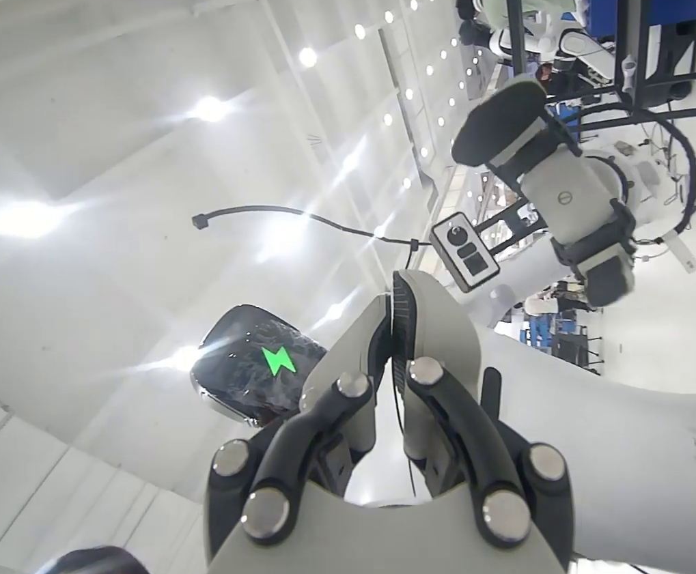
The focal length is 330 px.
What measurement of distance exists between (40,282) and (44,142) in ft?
3.940

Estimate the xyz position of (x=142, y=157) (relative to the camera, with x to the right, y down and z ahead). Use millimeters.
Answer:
(-2000, -1276, 3283)

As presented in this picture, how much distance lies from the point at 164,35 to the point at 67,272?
101.27 inches

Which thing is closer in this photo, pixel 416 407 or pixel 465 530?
pixel 465 530

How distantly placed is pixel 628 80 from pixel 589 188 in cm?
133.0

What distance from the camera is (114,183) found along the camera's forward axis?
315.7 centimetres

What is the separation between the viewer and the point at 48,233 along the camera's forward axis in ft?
9.479

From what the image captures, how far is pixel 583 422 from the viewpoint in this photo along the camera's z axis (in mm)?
344

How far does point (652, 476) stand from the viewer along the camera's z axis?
0.977 feet

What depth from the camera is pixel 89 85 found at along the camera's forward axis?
3.015 meters

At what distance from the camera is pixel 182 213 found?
3.543 meters

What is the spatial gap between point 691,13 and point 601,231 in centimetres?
148.9

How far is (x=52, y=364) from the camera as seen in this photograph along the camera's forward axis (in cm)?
293.7

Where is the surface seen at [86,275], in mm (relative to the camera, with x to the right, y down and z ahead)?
(-2381, -110, 3074)

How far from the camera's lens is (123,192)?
3207 millimetres

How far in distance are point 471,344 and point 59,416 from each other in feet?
13.413

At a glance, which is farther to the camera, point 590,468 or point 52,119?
point 52,119

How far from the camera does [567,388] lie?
1.235 feet

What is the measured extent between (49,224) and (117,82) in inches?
58.40

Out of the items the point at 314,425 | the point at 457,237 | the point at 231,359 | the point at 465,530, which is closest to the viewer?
the point at 465,530

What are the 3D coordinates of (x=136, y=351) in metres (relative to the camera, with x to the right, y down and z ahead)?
(-2.097, 0.635, 3.356)

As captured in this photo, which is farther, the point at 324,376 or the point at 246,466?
the point at 324,376

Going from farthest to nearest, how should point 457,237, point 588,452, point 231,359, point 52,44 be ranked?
point 52,44, point 231,359, point 588,452, point 457,237
